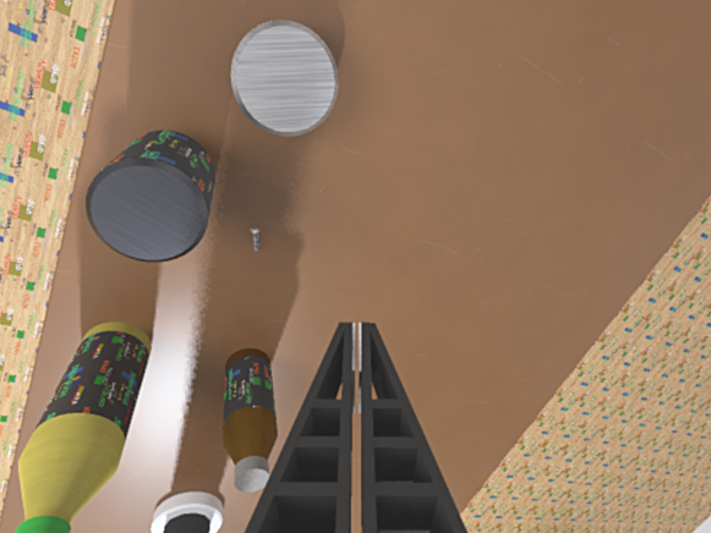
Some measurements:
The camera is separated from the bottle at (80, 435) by 0.298m.
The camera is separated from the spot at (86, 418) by 0.311m.
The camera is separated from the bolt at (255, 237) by 0.405m.
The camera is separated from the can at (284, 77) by 0.318m.
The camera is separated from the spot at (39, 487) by 0.275m.
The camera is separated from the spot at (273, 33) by 0.303m.
